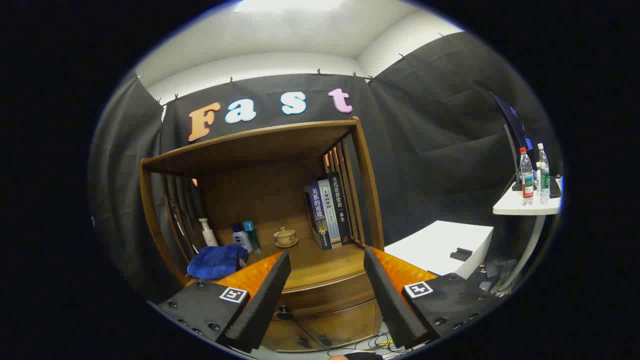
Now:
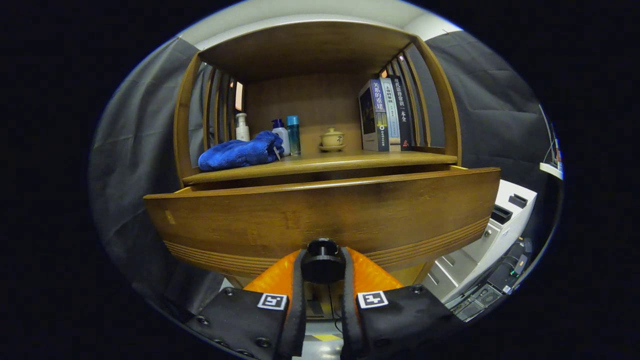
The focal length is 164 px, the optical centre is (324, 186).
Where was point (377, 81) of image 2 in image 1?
[316, 186]
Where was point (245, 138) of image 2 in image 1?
[213, 242]
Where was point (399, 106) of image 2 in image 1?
[337, 208]
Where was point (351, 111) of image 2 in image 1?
[300, 203]
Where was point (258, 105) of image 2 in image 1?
[215, 202]
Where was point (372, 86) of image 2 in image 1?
[311, 192]
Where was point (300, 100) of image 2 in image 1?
[251, 197]
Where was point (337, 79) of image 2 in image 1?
[282, 170]
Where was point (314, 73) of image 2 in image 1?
[261, 165]
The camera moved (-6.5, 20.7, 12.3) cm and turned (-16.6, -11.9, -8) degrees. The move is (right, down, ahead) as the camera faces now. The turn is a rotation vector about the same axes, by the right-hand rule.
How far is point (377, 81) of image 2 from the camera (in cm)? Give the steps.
Same point in image 1: (316, 186)
Lens distortion: too large to triangulate
Depth by eye: about 36.0 cm
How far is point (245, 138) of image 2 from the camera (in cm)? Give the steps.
Same point in image 1: (213, 242)
Lens distortion: too large to triangulate
Depth by eye: about 48.4 cm
